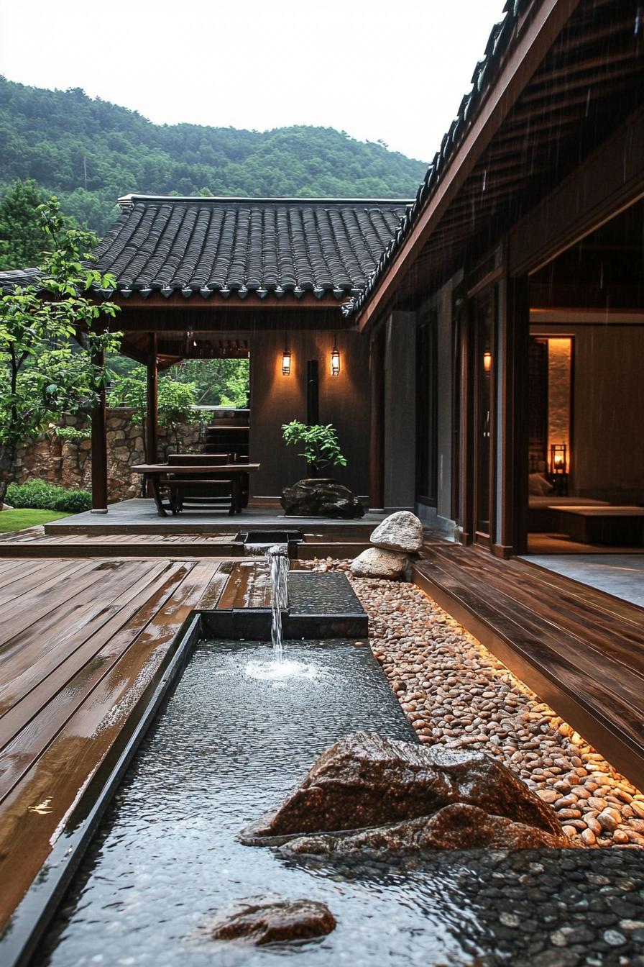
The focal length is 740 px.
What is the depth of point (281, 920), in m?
1.42
